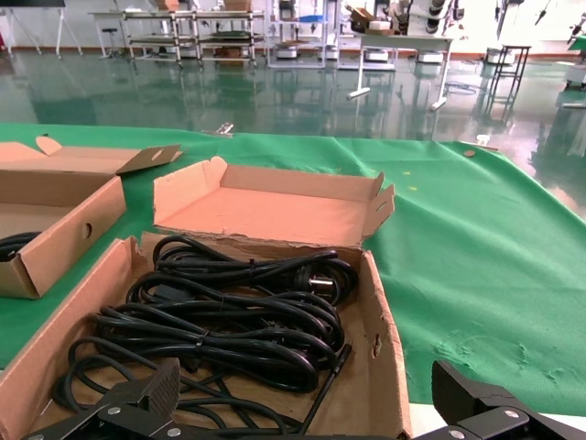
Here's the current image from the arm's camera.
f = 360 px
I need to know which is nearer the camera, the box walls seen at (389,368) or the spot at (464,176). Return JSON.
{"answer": "box walls seen at (389,368)"}
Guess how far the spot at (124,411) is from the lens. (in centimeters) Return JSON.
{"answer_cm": 10.0}
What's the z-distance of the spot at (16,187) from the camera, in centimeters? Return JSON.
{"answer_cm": 48.6}
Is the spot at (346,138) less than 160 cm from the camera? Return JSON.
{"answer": true}
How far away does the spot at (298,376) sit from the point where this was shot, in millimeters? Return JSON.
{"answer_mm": 264}
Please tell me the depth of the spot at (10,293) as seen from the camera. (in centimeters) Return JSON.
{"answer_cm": 34.1}
